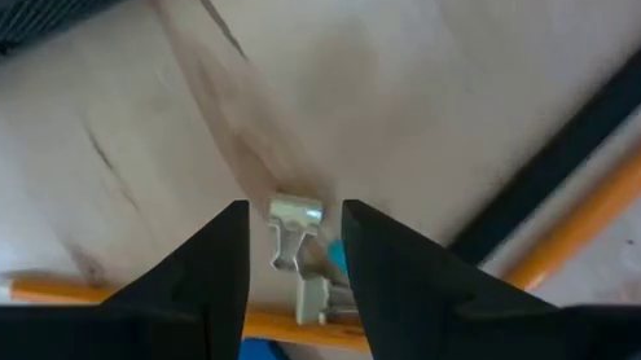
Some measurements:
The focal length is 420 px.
If a box is put right beside the dark pen at (579, 148) on its right-hand side in the picture, is it horizontally closer to the small binder clip at (297, 247) than the dark pen at (579, 148) is?
no
With y pointing up, when moving the mouse from the small binder clip at (297, 247) to the dark pen at (579, 148), is the vertical offset positive or negative?
positive
If a detector's box for the small binder clip at (297, 247) landed squarely on the dark pen at (579, 148), is the box displaced to the right or left of where it belongs?
right
